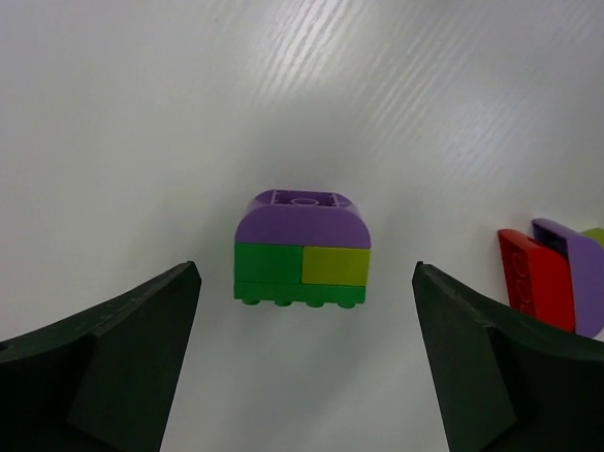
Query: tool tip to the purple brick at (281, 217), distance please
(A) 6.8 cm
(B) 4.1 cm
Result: B
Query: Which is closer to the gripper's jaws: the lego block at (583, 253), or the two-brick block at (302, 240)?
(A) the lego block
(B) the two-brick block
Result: B
